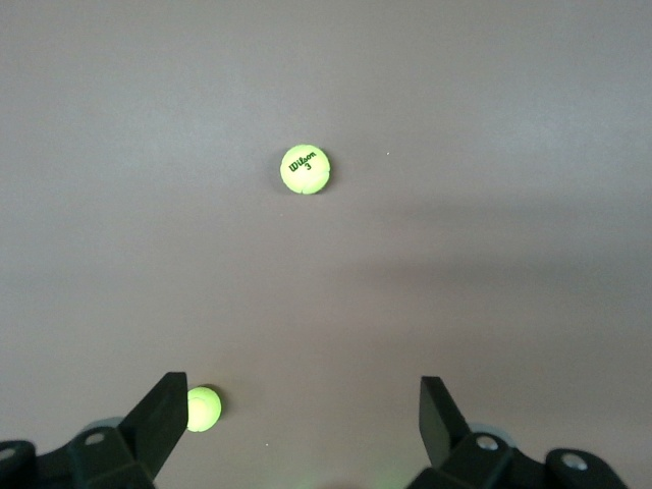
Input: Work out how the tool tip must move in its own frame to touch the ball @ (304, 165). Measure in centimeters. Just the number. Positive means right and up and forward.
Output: [-2.4, 14.1, 37.8]
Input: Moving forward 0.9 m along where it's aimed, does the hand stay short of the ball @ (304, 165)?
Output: No
